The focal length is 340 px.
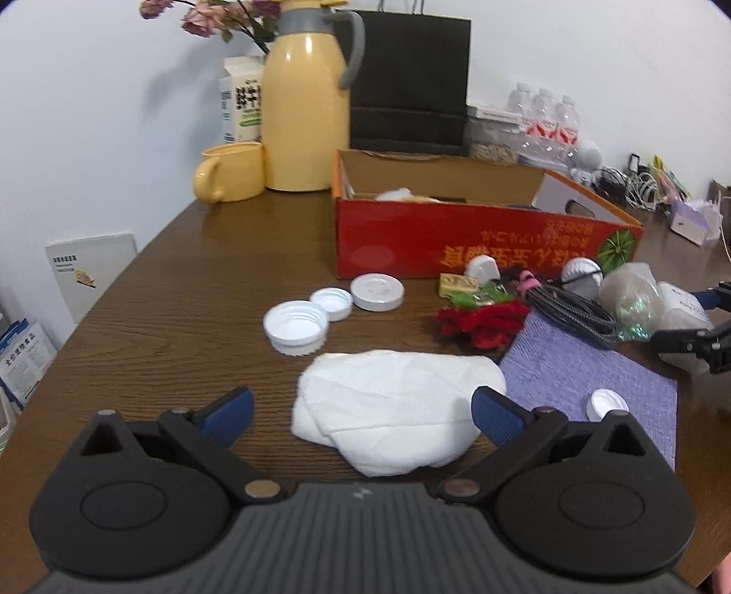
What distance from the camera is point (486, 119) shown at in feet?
1.739

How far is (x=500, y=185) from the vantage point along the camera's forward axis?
46.8cm

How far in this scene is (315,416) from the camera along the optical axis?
0.543ft

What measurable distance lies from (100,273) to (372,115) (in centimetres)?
90.5

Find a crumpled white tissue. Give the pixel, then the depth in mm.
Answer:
(392, 411), 166 mm

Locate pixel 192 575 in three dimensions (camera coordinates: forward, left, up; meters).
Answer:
(0.034, 0.025, -0.040)

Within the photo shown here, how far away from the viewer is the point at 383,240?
0.266 meters

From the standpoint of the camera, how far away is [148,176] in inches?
27.25

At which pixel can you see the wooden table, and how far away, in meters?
[182, 292], 0.271 meters

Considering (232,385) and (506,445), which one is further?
(232,385)

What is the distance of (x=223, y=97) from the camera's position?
48.9 cm

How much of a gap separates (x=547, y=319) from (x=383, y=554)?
220mm

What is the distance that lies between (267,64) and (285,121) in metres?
0.104

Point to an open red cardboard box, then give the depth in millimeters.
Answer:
(457,246), 273 millimeters

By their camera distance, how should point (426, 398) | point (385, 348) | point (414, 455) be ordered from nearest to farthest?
point (414, 455) < point (426, 398) < point (385, 348)

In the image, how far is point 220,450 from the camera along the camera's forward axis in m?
0.072

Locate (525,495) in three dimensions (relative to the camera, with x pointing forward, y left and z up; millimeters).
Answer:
(53, -31, -37)

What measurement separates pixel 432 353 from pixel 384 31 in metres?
0.588

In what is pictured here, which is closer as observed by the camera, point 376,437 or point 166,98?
point 376,437

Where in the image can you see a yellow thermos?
(306, 114)

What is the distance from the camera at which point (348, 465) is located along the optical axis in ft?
0.505
